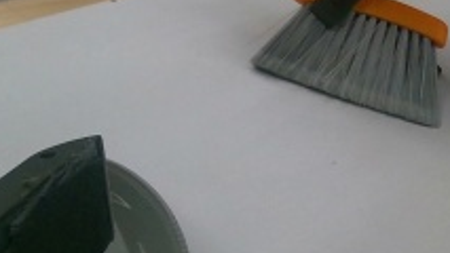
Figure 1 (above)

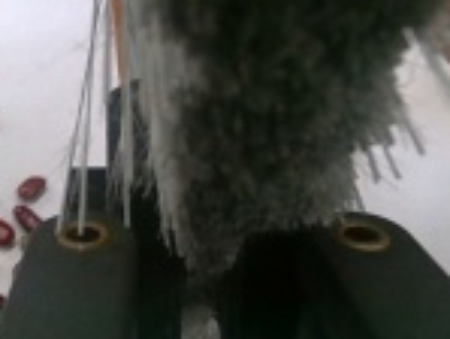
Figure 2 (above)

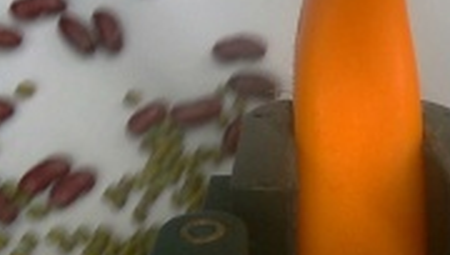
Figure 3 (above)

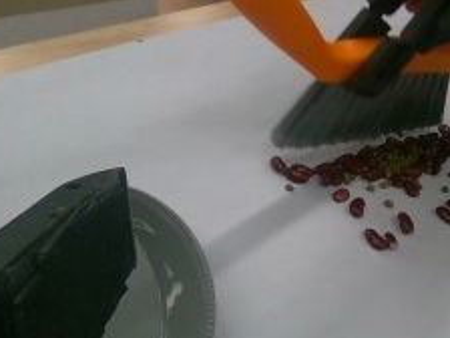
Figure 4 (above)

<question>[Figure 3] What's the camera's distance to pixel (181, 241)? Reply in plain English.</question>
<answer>I'd say 2.9 in.</answer>
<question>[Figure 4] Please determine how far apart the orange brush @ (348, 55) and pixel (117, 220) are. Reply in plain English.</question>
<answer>About 7.4 in, straight-line.</answer>
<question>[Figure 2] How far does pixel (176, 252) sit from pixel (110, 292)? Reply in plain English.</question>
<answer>approx 0.6 in</answer>
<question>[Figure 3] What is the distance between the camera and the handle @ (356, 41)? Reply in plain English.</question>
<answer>It's roughly 2.9 in from the lens.</answer>
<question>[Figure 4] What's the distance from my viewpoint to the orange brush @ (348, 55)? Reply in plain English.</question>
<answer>Roughly 9.3 in.</answer>
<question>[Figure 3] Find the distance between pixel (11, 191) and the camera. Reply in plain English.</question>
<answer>Estimated at 6.7 in.</answer>
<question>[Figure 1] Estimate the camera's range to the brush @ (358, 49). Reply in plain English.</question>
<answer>About 12.6 in.</answer>
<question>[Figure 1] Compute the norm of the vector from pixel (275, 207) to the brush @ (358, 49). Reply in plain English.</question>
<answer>5.7 in</answer>
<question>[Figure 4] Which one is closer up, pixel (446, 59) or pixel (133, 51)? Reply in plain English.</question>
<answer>Pixel (446, 59), it seems.</answer>
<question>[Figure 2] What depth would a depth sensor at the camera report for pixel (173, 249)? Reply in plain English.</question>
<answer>I'd estimate 3.2 in.</answer>
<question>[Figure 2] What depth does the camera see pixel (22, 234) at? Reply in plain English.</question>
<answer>I'd estimate 9.1 in.</answer>
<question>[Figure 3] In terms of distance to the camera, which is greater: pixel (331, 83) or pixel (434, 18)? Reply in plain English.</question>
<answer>Pixel (434, 18) is further.</answer>
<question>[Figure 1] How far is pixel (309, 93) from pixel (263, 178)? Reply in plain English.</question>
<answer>It's about 3.8 in.</answer>
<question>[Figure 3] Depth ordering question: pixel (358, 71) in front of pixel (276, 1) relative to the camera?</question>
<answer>yes</answer>
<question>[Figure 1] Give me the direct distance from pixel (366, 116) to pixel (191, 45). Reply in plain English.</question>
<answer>Estimated: 6.2 in.</answer>
